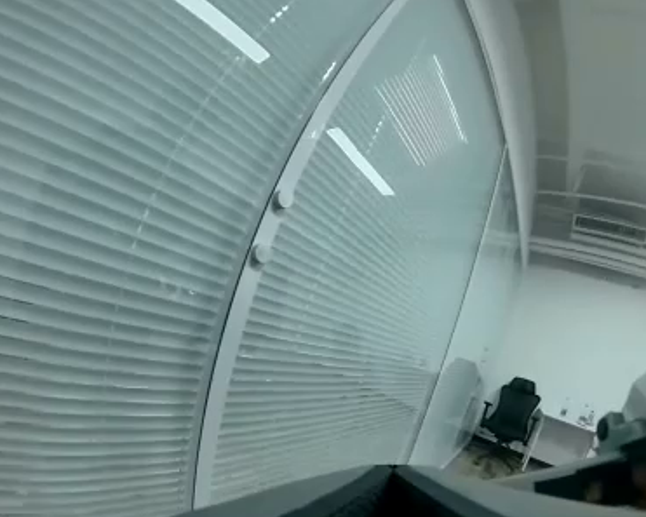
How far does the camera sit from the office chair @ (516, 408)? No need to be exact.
The depth is 2.37 meters.
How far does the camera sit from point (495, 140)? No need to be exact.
The depth is 1.43 meters.
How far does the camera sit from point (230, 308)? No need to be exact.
The depth is 0.46 meters.
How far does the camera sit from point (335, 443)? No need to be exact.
The depth is 0.70 meters.
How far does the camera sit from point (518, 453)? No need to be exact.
The depth is 2.08 meters.
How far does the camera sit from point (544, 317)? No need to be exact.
The depth is 2.77 meters.
